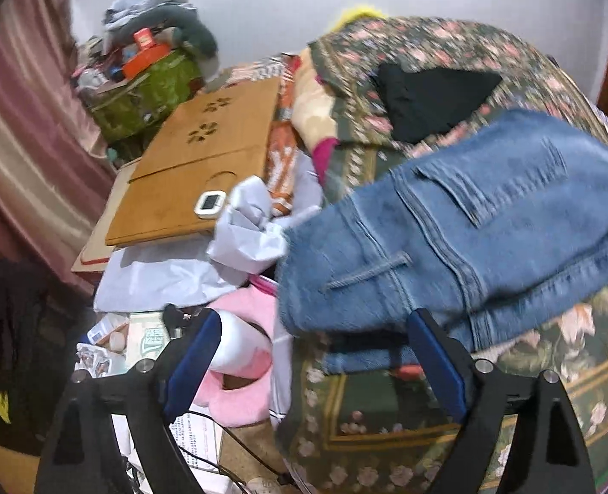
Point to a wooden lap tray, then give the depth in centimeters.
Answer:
[198,163], 45.1 centimeters

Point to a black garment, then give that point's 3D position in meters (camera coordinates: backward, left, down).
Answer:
(433, 94), at (-0.408, -0.251, -0.298)

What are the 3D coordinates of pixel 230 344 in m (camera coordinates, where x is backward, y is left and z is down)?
(-0.248, 0.075, 0.099)

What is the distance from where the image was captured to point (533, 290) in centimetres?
10.6

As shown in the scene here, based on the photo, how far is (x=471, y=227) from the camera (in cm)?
13.5

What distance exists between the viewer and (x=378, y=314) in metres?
0.132

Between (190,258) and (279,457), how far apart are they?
35.1 centimetres

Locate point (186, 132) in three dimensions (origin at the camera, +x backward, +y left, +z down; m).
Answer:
(-0.535, 0.278, -0.266)

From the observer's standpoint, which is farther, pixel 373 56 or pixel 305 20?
pixel 305 20

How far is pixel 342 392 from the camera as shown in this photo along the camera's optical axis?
0.145m

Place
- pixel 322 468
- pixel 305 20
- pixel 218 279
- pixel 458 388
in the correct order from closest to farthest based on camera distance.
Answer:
pixel 458 388
pixel 322 468
pixel 218 279
pixel 305 20

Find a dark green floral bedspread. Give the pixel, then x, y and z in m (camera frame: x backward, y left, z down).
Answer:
(399, 415), at (-0.112, -0.049, 0.089)

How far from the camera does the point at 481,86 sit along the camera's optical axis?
32.1 centimetres

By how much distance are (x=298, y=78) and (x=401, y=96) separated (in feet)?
1.161

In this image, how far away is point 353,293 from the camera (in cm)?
14.3

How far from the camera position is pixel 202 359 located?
3.35 inches

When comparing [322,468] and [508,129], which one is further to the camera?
[508,129]

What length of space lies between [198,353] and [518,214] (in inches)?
7.50

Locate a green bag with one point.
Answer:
[151, 94]

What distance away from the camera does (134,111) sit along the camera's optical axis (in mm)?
1045

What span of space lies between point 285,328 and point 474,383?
117 mm
